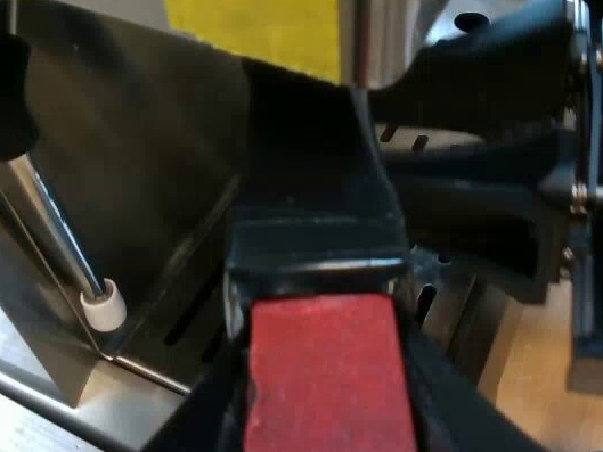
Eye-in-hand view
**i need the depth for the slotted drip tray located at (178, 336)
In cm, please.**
25.3 cm

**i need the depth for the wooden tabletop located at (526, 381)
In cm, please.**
29.9 cm

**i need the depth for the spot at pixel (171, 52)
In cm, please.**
23.2 cm

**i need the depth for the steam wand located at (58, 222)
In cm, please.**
19.6 cm

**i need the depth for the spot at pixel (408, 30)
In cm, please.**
8.0 cm

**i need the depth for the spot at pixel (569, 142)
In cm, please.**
18.2 cm

